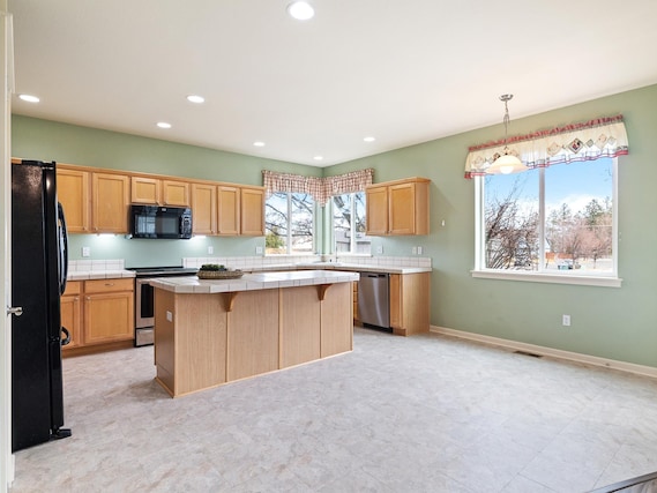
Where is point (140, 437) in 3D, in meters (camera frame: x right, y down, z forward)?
(-1.20, 1.22, 2.46)

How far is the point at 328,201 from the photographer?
7.22 metres

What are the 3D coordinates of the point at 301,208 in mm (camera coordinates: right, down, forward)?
(-494, -715, 7146)

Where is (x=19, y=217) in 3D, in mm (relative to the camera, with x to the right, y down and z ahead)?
(-1868, -174, 2331)

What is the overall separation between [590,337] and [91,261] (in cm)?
584

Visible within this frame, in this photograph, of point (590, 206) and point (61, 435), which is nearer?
point (61, 435)

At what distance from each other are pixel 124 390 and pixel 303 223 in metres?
4.42

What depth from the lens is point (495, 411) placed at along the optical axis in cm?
277

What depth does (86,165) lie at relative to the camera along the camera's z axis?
15.9 feet

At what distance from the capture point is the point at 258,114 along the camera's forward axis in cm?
441

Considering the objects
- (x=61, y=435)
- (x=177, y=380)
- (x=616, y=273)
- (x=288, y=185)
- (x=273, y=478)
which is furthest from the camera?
(x=288, y=185)

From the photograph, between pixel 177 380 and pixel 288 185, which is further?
pixel 288 185

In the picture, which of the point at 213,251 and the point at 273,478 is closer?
the point at 273,478

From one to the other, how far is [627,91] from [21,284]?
205 inches

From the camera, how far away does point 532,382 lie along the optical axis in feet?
11.0

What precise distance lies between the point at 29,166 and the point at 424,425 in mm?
3017

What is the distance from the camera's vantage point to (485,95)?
3778 millimetres

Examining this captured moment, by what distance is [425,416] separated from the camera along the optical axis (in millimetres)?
2705

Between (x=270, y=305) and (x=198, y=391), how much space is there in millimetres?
950

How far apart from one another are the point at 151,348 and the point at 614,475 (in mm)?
4482

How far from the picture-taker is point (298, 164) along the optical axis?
6.99 metres

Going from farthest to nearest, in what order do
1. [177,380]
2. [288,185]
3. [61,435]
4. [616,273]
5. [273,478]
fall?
[288,185] > [616,273] > [177,380] > [61,435] > [273,478]

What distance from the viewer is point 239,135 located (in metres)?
5.25
